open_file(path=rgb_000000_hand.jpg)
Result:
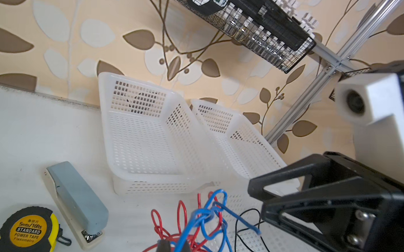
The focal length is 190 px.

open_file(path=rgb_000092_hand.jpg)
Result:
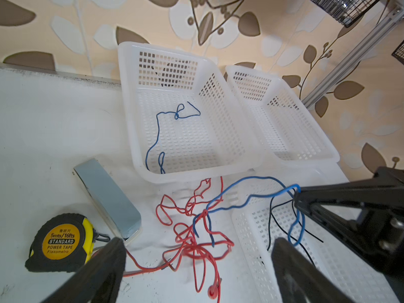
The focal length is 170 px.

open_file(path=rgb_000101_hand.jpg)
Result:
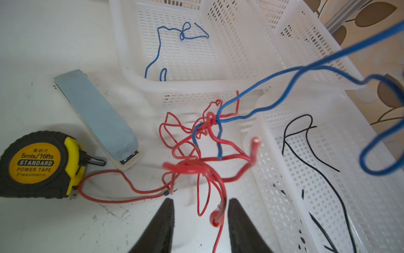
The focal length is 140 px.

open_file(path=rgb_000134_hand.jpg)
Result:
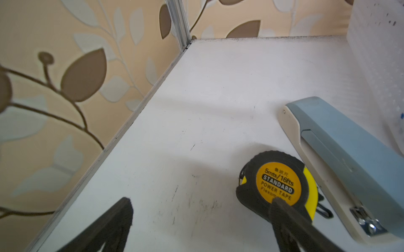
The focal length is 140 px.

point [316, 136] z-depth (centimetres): 15.2
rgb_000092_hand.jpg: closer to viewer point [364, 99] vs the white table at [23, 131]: white table at [23, 131]
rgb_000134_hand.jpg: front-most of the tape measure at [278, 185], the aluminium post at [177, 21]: tape measure
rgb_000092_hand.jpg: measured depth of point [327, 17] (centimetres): 51.0
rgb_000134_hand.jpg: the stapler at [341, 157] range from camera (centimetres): 12.8
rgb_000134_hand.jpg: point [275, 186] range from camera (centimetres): 14.2
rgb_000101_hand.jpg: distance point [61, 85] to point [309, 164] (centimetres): 46.3
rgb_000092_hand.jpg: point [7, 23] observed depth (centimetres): 34.0
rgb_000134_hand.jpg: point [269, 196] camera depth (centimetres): 13.9
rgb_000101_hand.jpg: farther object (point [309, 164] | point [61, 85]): point [309, 164]
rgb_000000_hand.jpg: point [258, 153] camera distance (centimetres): 70.7
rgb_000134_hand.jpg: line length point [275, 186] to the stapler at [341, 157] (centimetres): 6.3
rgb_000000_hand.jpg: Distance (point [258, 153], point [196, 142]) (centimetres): 27.9
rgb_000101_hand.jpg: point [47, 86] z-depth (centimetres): 21.8
